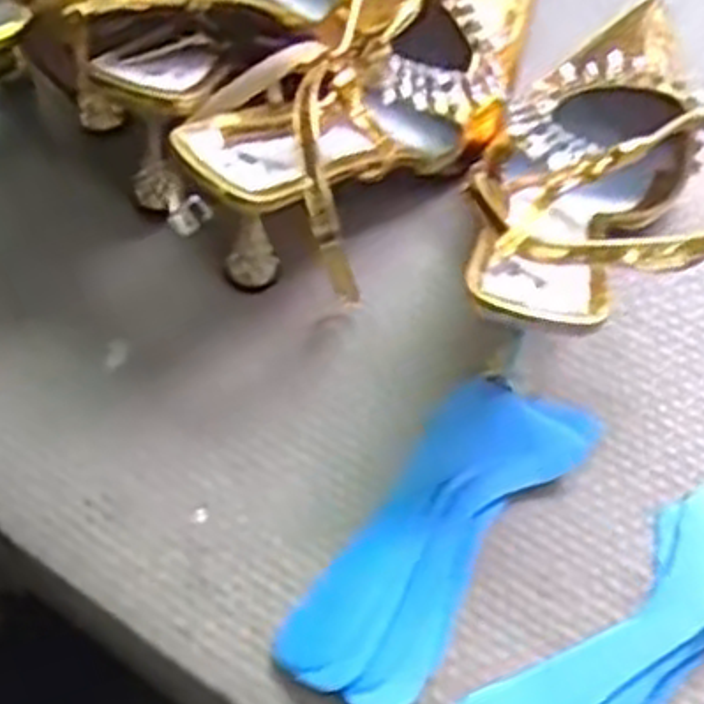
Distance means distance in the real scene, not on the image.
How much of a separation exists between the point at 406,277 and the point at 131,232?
137 mm

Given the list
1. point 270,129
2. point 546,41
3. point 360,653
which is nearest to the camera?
point 360,653

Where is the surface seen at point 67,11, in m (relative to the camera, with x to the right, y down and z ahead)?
(-0.114, -0.134, 0.471)

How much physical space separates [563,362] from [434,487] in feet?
0.295

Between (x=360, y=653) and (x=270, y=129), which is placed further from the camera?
(x=270, y=129)

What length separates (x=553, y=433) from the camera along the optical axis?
0.501 m

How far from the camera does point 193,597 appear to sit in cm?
46.2

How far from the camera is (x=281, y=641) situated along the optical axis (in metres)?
0.444

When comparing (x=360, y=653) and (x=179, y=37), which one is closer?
(x=360, y=653)

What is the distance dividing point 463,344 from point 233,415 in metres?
0.108

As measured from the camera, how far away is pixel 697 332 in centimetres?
54.2

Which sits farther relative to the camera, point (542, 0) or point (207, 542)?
point (542, 0)

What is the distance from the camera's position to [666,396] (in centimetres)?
52.4

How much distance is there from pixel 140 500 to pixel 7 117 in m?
0.238

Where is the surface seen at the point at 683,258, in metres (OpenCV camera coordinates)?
(0.135, -0.037, 0.487)

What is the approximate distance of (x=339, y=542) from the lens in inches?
18.76

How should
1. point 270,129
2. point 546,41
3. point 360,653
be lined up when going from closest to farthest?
point 360,653
point 270,129
point 546,41

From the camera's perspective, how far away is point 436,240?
56.1cm

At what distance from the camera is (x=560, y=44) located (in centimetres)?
62.3

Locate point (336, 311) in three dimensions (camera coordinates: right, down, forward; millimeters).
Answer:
(-8, -18, 538)

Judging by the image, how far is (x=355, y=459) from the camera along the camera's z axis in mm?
502

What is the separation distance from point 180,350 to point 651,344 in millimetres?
216

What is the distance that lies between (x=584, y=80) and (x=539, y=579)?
0.781 ft
